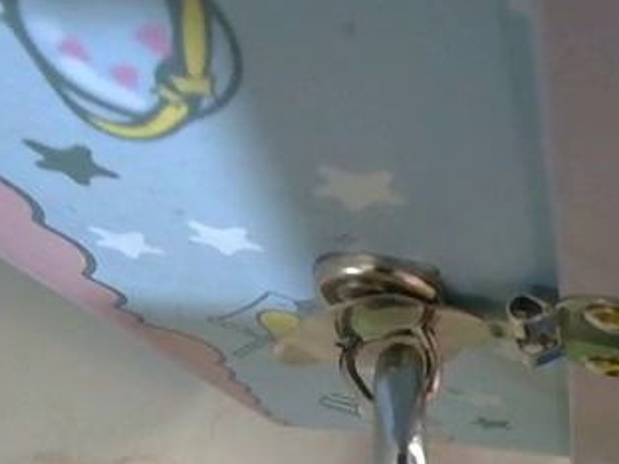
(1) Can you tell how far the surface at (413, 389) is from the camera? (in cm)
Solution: 7.1 cm.
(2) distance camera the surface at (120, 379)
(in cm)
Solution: 14.4 cm.
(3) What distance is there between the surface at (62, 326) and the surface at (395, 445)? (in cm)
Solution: 7.6 cm.
